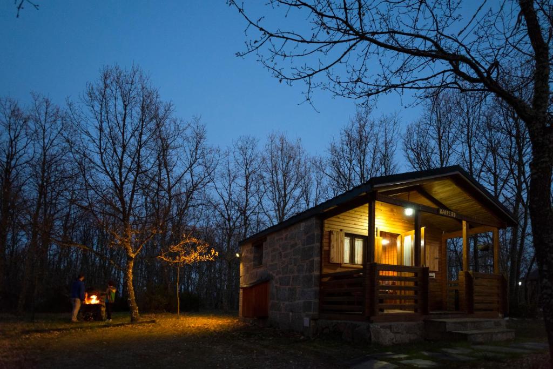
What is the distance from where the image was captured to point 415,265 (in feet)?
33.9

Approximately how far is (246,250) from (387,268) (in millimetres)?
7744

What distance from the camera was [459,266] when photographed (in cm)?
3064

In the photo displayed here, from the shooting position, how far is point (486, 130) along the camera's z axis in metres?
21.2

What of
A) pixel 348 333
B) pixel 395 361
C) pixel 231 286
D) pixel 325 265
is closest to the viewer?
pixel 395 361

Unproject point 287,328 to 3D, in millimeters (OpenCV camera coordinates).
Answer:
(302, 4130, 12062)

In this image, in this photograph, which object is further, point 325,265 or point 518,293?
point 518,293

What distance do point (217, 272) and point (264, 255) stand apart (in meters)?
22.1

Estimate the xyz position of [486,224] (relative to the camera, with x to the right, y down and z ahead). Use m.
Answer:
(6.16, 1.17, 12.34)

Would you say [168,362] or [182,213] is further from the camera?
[182,213]

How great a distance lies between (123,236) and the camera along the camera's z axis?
1472 cm

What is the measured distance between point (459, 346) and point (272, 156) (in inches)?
952

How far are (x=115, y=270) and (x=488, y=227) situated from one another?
29690mm

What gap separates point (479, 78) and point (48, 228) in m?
14.8

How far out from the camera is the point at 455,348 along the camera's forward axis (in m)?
8.34

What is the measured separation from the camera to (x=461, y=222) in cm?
1327

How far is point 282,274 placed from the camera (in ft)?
42.4

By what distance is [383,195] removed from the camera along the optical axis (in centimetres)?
1068

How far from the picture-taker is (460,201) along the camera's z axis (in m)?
12.5

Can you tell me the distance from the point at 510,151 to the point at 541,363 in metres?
16.5

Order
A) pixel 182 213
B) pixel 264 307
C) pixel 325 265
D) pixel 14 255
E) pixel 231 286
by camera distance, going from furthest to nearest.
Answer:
1. pixel 231 286
2. pixel 14 255
3. pixel 182 213
4. pixel 264 307
5. pixel 325 265

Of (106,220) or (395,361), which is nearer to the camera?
(395,361)

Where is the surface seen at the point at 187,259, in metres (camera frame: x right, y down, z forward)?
(-3.32, 2.78, 15.73)
